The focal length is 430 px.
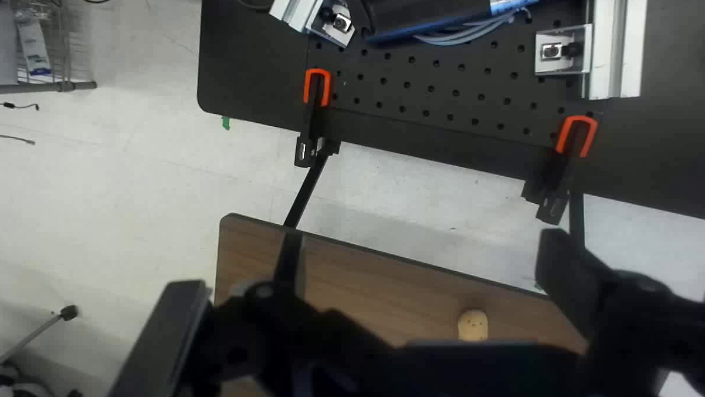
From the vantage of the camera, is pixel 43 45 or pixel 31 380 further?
pixel 31 380

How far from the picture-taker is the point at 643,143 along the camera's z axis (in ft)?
1.460

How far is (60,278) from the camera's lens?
1797 millimetres

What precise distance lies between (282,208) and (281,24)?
0.990m

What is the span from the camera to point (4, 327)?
1.997 metres

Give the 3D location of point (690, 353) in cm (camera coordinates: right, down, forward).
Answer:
(8.1, 3.7, 10.4)

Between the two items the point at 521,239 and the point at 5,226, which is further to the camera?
the point at 5,226

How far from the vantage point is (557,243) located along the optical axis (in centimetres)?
14.5

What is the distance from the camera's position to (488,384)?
0.083 meters

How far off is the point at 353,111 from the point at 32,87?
1.320 metres

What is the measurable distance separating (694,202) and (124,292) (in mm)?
1846

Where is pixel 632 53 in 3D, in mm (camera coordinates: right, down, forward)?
(248, -128, 384)

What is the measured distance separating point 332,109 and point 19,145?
1714mm

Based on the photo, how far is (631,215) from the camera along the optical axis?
1.141 meters

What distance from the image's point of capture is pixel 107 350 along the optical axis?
186.1cm

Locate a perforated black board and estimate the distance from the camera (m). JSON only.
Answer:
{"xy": [441, 76], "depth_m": 0.459}

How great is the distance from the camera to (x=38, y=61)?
4.519 feet

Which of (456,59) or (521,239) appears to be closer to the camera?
(456,59)
